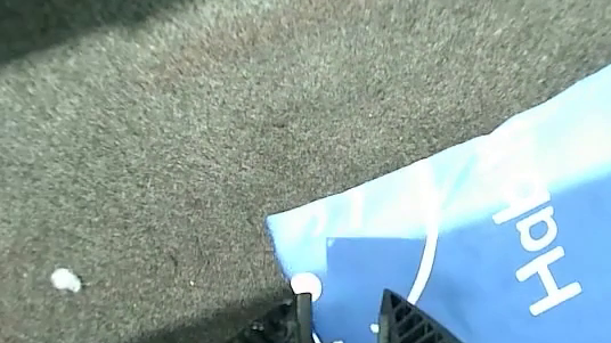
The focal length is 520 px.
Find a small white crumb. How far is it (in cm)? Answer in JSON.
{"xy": [66, 278], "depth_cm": 19.1}
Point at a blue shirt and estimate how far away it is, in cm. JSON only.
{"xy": [546, 201], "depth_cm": 18.0}
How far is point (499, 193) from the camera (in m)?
0.179
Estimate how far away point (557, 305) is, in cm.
17.9
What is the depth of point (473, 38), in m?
0.183
